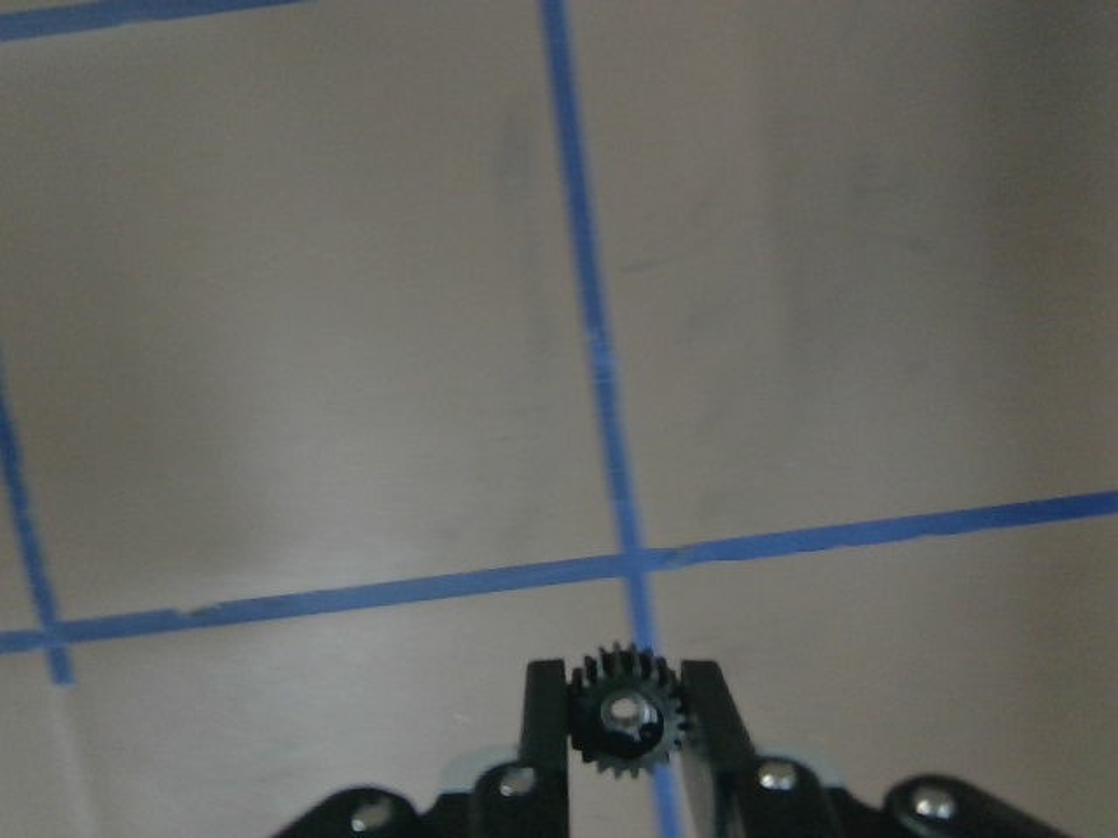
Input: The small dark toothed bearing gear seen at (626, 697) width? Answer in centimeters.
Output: 1.9 cm
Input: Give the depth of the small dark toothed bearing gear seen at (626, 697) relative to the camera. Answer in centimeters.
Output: 13.8 cm
